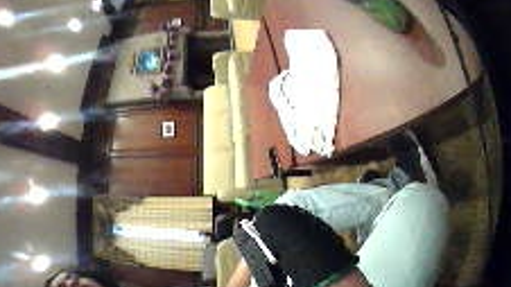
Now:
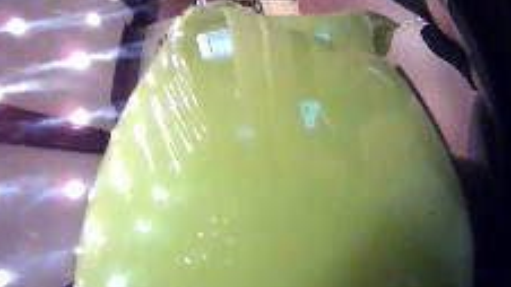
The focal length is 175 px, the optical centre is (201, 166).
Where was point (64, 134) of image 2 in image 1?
[32, 134]
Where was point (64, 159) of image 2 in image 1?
[29, 161]
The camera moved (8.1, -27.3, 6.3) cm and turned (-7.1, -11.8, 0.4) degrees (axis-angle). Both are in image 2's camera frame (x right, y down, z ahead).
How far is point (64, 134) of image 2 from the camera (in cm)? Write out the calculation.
Same point in image 1: (32, 134)
Lens distortion: too large to triangulate
Depth by eye: about 287.8 cm
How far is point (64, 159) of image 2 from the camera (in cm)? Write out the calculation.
Same point in image 1: (29, 161)
Lens distortion: too large to triangulate
Depth by eye: about 296.7 cm
